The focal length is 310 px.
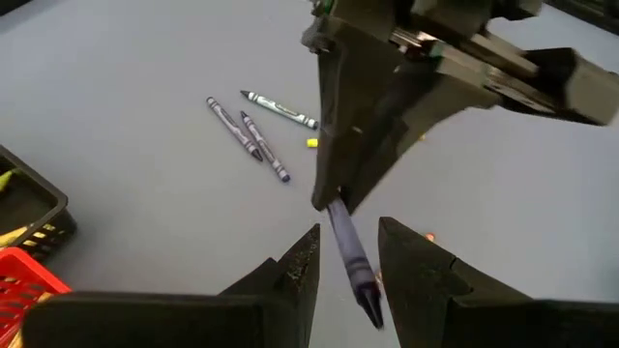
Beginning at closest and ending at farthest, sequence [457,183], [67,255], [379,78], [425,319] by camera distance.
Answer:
[425,319]
[379,78]
[67,255]
[457,183]

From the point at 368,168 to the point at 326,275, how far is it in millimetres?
156

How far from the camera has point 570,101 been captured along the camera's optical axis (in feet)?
0.407

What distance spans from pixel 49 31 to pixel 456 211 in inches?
18.90

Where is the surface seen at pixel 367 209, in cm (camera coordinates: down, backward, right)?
(3.1, -30.1, 5.2)

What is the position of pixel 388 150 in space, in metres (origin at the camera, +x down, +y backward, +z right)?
(-0.012, -0.135, 0.033)

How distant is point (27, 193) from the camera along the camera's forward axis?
259mm

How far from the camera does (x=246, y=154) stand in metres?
0.310

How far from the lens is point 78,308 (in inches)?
1.34

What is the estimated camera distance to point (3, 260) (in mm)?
189

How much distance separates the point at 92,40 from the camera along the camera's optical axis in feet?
1.139

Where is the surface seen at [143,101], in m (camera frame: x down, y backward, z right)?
(-0.078, -0.320, -0.174)

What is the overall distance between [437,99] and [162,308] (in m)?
0.119

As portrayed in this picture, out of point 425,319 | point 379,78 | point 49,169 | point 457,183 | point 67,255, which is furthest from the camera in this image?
point 457,183

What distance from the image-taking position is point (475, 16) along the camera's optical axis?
0.382 feet

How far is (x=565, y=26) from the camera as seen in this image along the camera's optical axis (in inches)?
19.07

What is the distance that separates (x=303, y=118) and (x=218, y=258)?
16.5 centimetres

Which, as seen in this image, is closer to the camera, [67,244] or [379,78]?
[379,78]

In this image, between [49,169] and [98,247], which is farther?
[49,169]

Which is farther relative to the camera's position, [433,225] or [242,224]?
[433,225]

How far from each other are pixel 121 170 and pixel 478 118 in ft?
1.280

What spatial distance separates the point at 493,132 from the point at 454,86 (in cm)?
29.7

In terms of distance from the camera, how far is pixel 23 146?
0.281m
